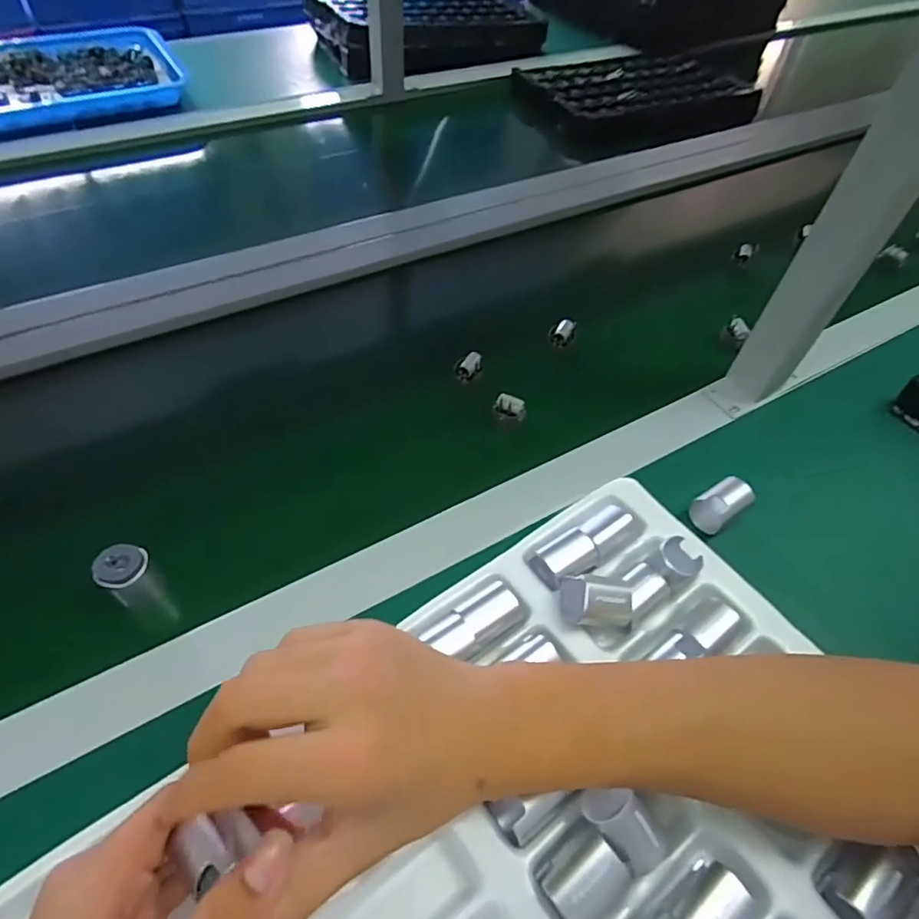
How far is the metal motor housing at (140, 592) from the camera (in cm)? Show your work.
Edges: (110, 545), (157, 630)
Real span ≈ 6.4 cm
Apparent span = sqrt((157 - 110)^2 + (630 - 545)^2) = 97 px
Focal length ≈ 570 px
Distance = focal length * real span / apparent span = 570 * 6.4 / 97 = 37.6 cm
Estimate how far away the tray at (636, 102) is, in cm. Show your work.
Edges: (522, 120), (762, 90)
Real span ≈ 40.1 cm
Apparent span = sqrt((762 - 522)^2 + (120 - 90)^2) = 242 px
Distance = focal length * real span / apparent span = 570 * 40.1 / 242 = 94.5 cm
